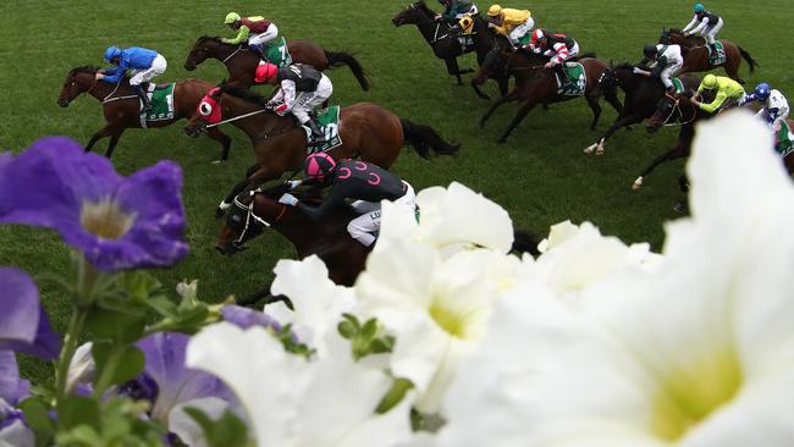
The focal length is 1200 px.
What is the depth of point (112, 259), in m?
0.480
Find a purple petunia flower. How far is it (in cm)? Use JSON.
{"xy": [175, 375], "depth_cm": 56.0}
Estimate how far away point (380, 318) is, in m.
0.499
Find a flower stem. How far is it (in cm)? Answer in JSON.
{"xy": [69, 351], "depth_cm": 51.9}
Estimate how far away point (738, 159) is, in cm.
41.3
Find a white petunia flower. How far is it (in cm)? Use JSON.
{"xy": [309, 299], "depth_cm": 57.5}
